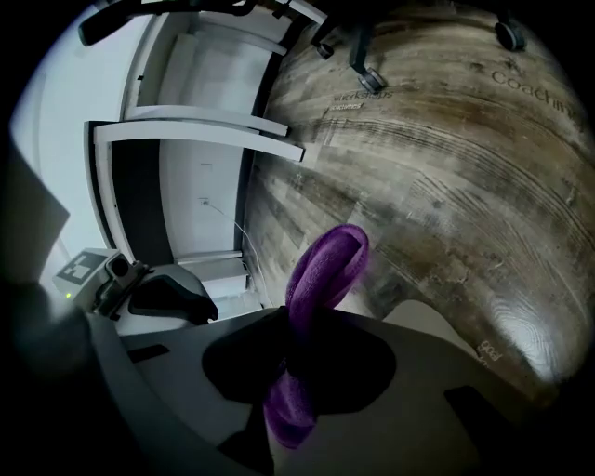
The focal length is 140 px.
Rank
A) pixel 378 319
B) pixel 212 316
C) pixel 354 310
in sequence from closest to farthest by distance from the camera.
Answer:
1. pixel 212 316
2. pixel 378 319
3. pixel 354 310

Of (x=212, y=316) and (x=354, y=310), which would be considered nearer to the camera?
(x=212, y=316)

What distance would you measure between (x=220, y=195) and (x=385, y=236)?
4.078ft

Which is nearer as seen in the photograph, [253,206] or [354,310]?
[354,310]

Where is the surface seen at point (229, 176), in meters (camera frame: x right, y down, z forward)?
(-0.586, -0.524, 1.037)

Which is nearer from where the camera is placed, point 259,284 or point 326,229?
point 326,229

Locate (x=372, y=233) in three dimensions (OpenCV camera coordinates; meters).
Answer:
(0.168, -0.013, 0.307)

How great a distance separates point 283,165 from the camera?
642mm

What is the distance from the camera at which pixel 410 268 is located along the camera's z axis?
0.236 metres

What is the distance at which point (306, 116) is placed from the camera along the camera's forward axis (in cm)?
47.1

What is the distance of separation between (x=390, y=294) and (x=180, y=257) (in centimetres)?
165.2

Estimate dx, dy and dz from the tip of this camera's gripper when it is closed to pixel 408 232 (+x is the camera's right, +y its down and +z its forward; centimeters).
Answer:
(22.2, -6.6, 13.2)

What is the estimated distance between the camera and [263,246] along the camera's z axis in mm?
901

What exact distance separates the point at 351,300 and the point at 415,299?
0.553 feet

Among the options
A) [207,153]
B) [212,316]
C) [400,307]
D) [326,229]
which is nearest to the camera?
[212,316]

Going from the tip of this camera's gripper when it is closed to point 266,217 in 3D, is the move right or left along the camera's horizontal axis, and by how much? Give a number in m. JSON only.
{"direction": "left", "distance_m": 0.198}

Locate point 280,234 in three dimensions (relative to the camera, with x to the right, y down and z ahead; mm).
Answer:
(-98, -23, 696)

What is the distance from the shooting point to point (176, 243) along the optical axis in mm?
1067

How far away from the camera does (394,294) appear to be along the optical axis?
0.263 m

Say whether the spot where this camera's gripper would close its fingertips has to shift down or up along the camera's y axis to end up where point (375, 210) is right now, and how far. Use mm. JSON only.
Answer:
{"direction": "up", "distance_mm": 119}

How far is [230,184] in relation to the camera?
1081mm

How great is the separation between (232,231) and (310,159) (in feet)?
3.801

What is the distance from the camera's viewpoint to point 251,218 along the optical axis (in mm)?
1104

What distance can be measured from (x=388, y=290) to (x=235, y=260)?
148.7 centimetres

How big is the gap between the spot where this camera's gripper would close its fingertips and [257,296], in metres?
1.187

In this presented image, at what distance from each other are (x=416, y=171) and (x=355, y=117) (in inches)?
9.25

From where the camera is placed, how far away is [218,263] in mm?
1338
